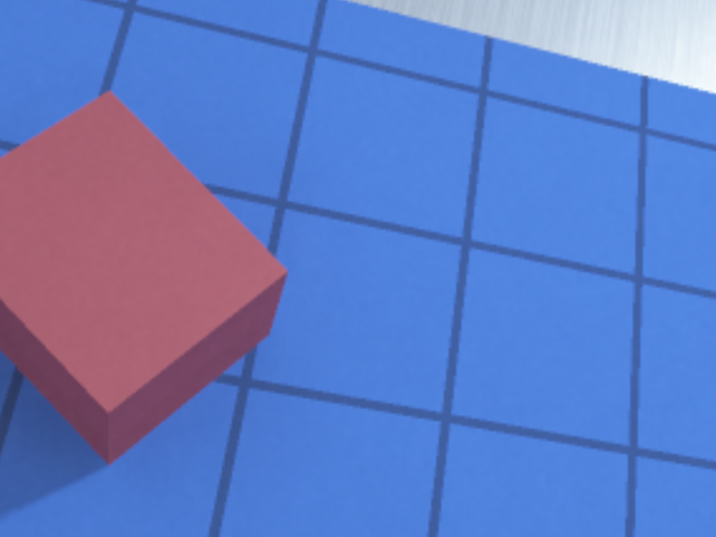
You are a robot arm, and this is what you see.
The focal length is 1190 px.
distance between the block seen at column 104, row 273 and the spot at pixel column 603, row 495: 127 mm
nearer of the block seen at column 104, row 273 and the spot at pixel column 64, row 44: the block seen at column 104, row 273
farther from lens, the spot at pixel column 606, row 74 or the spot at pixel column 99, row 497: the spot at pixel column 606, row 74
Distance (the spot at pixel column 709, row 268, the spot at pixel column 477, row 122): 75 mm
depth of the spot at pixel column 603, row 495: 282 mm
